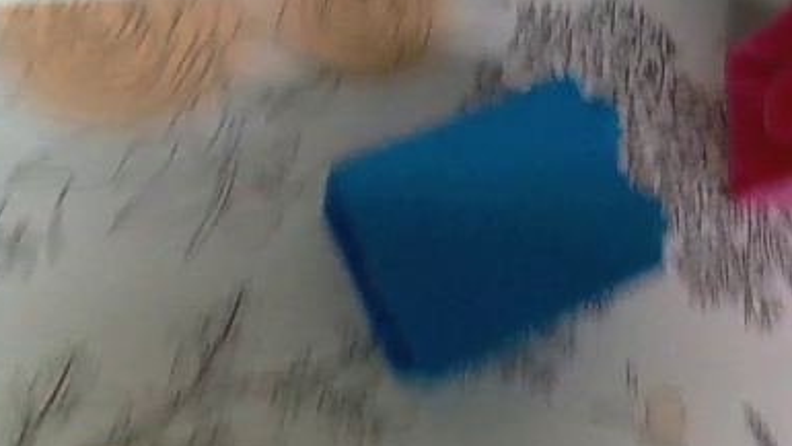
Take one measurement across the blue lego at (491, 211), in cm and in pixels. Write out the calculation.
True span ≈ 3.1 cm
Edges: (453, 121), (542, 329)
Span in the image = sqrt((542 - 453)^2 + (329 - 121)^2) = 226 px
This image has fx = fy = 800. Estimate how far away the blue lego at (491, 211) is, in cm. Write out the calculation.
Distance = focal length * true span / span in the image = 800 * 3.1 / 226 = 11.0 cm
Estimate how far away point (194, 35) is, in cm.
13.7
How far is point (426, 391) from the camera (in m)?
0.133
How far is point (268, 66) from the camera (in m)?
0.139
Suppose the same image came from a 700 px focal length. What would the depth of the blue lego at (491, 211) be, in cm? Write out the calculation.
Distance = focal length * true span / span in the image = 700 * 3.1 / 226 = 9.6 cm
